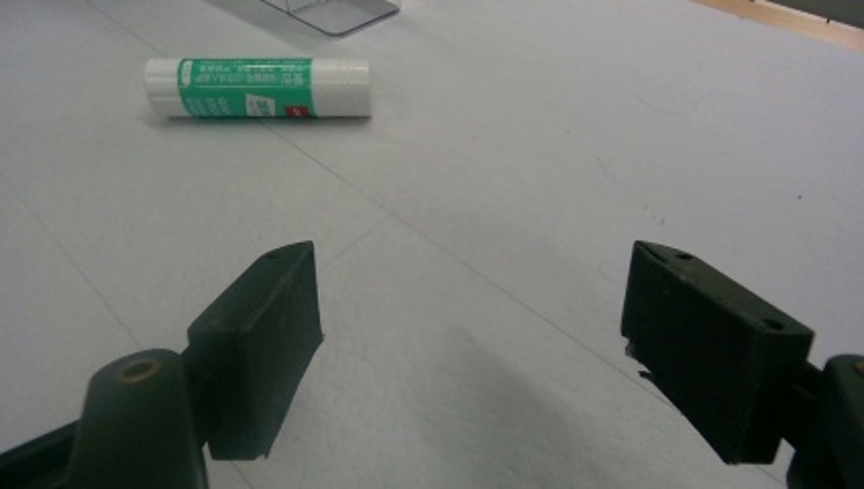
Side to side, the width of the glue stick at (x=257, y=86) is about 0.025 m.
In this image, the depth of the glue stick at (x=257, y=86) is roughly 0.191 m.
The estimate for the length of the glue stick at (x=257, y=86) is 0.096 m.
